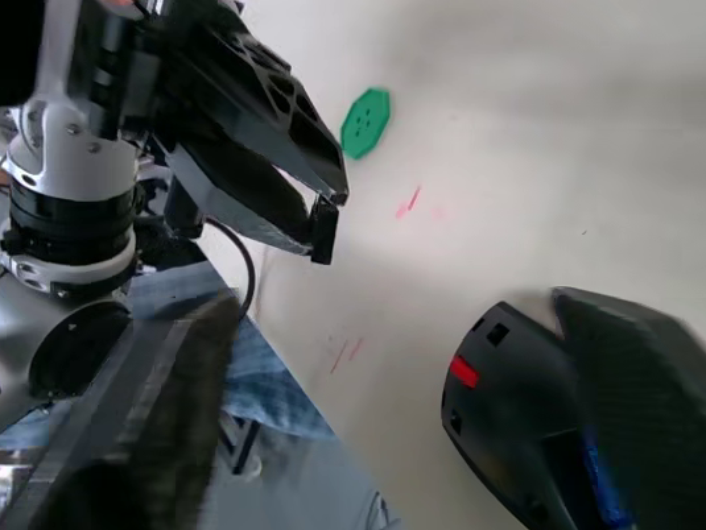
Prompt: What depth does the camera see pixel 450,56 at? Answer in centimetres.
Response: 29.9

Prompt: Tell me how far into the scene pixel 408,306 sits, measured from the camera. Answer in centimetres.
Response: 27.1

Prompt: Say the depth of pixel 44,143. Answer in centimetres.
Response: 22.7

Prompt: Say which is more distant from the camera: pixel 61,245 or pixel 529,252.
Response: pixel 61,245

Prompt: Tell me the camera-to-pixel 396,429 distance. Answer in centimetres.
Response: 25.3

